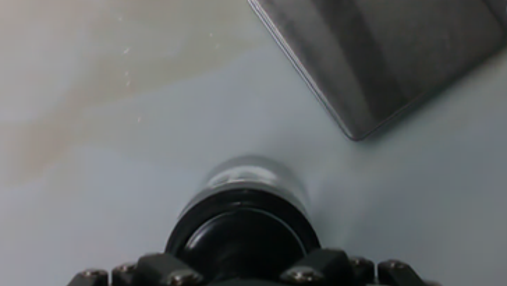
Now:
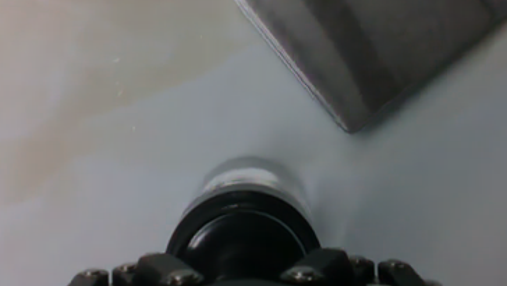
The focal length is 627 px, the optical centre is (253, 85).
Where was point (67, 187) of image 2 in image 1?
[67, 175]
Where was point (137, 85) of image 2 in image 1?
[143, 78]
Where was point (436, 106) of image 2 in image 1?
[442, 119]
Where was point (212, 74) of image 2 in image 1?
[219, 72]
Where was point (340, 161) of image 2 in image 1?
[341, 167]
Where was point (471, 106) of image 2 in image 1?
[477, 122]
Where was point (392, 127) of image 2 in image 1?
[395, 137]
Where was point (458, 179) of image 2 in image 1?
[459, 194]
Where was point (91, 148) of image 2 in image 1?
[94, 137]
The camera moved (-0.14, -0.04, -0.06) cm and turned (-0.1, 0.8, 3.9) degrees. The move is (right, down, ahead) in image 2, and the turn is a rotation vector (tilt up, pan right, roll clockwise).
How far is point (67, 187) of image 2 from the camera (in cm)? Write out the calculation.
Same point in image 1: (67, 175)
Lens distortion: small
With the camera's turn undone = (67, 175) rotated by (0.1, -0.8, -3.9) degrees = (64, 187)
Disparity in x = 64 - 67 = -3 px, too small to triangulate
Depth by eye ≈ 35.9 cm
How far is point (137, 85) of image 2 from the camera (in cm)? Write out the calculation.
Same point in image 1: (143, 78)
Lens distortion: small
With the camera's turn undone = (143, 78) rotated by (0.1, -0.8, -3.9) degrees = (134, 85)
Disparity in x = 134 - 137 = -3 px, too small to triangulate
Depth by eye ≈ 35.7 cm
